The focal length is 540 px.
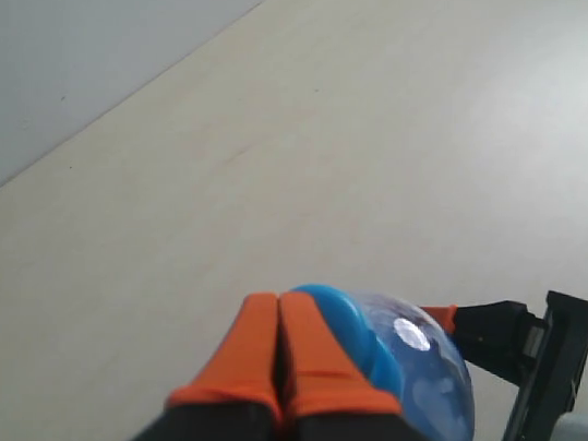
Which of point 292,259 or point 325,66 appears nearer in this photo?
point 292,259

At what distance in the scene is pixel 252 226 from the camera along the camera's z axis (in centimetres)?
43.6

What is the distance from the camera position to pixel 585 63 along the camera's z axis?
542 millimetres

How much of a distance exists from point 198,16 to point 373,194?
28.9cm

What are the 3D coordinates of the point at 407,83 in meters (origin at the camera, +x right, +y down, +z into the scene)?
(0.111, -0.134, 0.526)

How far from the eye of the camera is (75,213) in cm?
44.1

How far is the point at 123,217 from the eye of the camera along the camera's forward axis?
1.441ft

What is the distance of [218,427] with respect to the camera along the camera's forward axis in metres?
0.070

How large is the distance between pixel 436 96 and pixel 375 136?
0.266ft

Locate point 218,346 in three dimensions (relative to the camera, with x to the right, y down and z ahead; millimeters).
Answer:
(-53, 89, 383)

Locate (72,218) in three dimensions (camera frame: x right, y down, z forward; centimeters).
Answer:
(-18.2, -0.1, 43.8)

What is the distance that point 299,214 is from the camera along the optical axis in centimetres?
44.3

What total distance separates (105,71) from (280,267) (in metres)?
0.269

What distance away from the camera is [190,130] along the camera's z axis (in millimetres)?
491

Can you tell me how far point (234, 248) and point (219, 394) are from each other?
1.144ft

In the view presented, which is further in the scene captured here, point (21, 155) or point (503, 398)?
point (21, 155)

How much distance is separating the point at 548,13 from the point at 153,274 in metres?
0.496

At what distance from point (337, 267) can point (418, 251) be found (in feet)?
0.214

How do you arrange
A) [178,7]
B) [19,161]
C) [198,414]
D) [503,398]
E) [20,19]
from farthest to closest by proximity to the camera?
[178,7], [19,161], [20,19], [503,398], [198,414]

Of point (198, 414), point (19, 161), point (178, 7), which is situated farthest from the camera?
point (178, 7)

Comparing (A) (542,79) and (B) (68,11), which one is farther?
(A) (542,79)

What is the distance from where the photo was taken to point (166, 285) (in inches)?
16.04

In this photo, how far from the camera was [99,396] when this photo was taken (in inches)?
14.31
